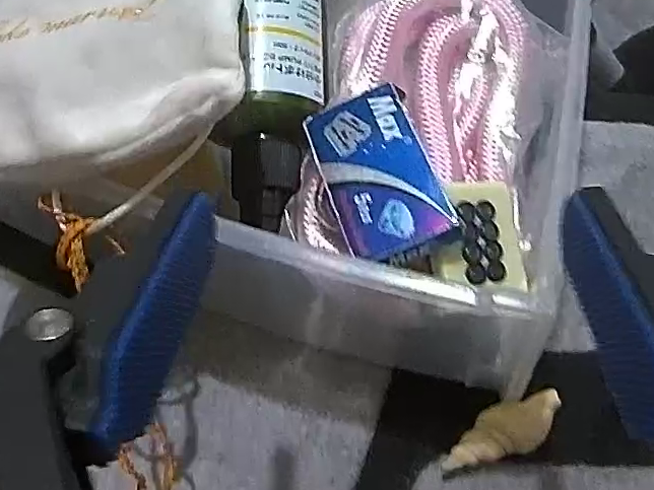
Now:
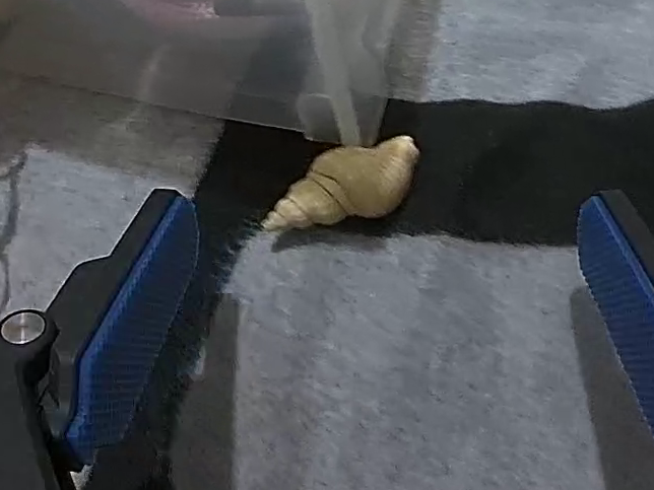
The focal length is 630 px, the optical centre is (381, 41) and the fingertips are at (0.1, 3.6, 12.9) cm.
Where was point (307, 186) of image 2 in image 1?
[478, 436]
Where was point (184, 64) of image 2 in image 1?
[360, 322]
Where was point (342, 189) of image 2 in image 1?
[506, 437]
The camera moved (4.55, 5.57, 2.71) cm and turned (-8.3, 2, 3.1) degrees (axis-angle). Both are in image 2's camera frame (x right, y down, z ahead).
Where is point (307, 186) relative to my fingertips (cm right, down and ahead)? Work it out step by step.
In image 1: (478, 436)
Lens distortion: too large to triangulate
Depth by eye ≈ 14.3 cm
Right of the camera = (x − centre x) × depth / focal length = (307 − 381) × 14.3 / 630 = -1.7 cm
Down from the camera = (y − centre y) × depth / focal length = (186 − 41) × 14.3 / 630 = 3.3 cm
From the fingertips = (right, down, depth) − fingertips = (-1.7, 3.3, 14.3) − (0.1, 3.6, 12.9) = (-1.8, -0.3, 1.4) cm
Between the fingers? maybe
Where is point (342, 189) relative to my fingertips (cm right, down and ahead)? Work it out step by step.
In image 1: (506, 437)
Lens distortion: too large to triangulate
Depth by eye ≈ 14.2 cm
Right of the camera = (x − centre x) × depth / focal length = (342 − 381) × 14.2 / 630 = -0.9 cm
Down from the camera = (y − centre y) × depth / focal length = (189 − 41) × 14.2 / 630 = 3.3 cm
From the fingertips = (right, down, depth) − fingertips = (-0.9, 3.3, 14.2) − (0.1, 3.6, 12.9) = (-1.0, -0.3, 1.3) cm
Between the fingers? maybe
